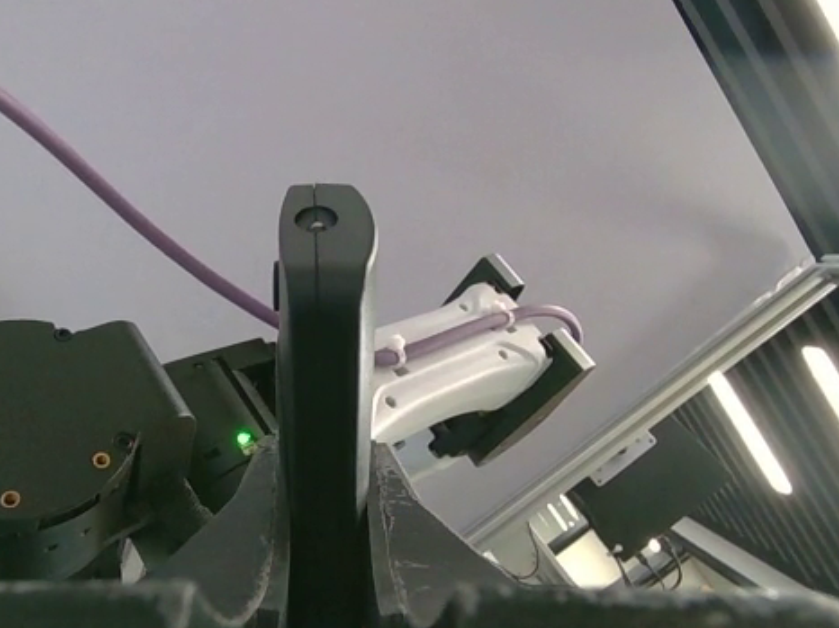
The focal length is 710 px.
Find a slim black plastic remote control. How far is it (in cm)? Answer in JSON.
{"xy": [328, 299], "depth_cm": 8.5}
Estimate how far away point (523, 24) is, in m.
0.86
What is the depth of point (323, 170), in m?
0.85
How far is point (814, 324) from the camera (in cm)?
270.1
